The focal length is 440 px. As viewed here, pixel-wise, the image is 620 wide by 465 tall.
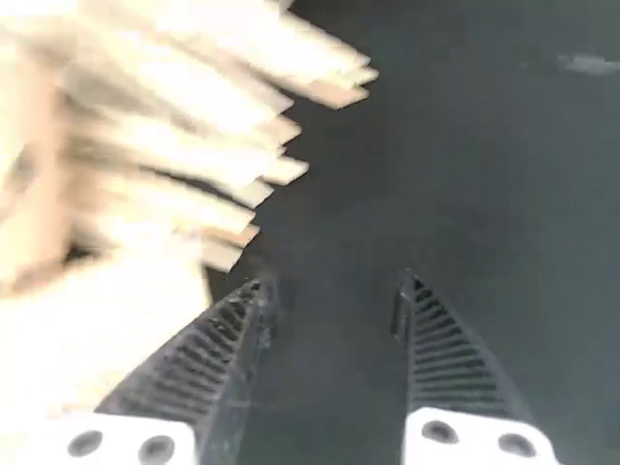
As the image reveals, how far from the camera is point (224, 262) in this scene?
0.769 ft

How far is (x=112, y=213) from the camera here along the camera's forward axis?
0.716ft

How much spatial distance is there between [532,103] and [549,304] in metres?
0.135

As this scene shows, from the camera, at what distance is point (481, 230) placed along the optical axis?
0.924ft

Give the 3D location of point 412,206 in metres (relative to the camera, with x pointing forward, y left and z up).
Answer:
(0.267, -0.065, 0.012)

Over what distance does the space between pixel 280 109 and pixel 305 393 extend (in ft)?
0.523

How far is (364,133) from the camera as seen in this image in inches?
10.17

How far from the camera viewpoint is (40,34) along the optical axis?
20.7cm

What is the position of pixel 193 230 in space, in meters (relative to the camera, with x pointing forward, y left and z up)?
(0.229, 0.058, -0.002)

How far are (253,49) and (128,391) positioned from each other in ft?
0.645

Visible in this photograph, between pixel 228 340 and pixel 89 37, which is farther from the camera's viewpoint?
pixel 89 37

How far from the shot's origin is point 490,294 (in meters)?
0.284

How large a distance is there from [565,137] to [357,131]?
15.1cm

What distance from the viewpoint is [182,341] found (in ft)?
0.335

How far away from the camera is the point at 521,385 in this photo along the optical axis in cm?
29.2

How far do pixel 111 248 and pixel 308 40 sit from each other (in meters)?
0.153

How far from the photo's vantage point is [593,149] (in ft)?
1.005

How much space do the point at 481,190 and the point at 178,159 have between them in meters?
0.186

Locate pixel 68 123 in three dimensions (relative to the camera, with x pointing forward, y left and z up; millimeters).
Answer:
(212, 114, 49)

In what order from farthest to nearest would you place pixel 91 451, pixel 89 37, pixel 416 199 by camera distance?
pixel 416 199 > pixel 89 37 > pixel 91 451

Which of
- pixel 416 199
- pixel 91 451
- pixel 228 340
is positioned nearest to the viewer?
pixel 91 451

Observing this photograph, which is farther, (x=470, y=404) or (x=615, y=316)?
(x=615, y=316)
